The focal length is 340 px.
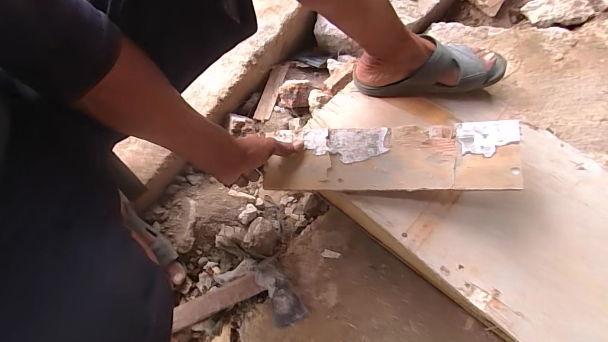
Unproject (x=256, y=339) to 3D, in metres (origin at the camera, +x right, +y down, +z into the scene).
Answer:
(-0.076, 0.273, 0.547)

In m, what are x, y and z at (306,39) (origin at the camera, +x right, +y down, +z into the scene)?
(0.006, -0.301, 0.775)

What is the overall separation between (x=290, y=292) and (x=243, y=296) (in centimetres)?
7.8

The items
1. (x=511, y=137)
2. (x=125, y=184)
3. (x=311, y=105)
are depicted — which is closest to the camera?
(x=125, y=184)

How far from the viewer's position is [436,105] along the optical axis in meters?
0.620

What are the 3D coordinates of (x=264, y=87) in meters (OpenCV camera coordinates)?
(-0.085, -0.181, 0.729)

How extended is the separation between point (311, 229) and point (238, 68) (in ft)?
1.117

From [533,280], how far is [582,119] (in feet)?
1.143

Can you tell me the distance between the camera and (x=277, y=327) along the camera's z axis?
549 mm

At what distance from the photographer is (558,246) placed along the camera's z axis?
51.2cm

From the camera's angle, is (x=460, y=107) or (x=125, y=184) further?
(x=460, y=107)

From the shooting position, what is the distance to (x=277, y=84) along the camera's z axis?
735 millimetres

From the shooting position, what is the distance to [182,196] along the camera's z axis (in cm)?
64.1

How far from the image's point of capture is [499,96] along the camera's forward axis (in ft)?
2.139

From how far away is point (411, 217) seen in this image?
0.526 metres

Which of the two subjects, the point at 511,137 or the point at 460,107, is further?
the point at 460,107

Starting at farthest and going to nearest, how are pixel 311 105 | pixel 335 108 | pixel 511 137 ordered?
pixel 311 105, pixel 335 108, pixel 511 137

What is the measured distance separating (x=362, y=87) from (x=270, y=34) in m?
0.220

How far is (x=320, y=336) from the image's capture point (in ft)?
1.805

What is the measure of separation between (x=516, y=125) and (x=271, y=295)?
0.453 m

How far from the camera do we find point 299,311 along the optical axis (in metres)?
0.553

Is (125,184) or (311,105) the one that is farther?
(311,105)

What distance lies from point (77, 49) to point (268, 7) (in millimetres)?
506
